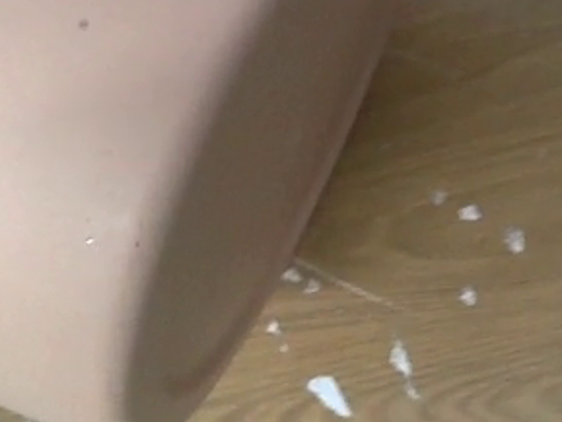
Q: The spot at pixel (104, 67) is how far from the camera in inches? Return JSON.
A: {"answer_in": 5.3}
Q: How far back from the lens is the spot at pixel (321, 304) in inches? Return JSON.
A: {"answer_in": 12.2}
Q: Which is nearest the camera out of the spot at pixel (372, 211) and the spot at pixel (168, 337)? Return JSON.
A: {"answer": "spot at pixel (168, 337)"}
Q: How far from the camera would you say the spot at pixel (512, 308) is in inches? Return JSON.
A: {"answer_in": 10.5}
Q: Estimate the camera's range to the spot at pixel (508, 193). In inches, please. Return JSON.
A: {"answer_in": 10.8}
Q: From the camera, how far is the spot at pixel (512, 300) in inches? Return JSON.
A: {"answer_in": 10.5}
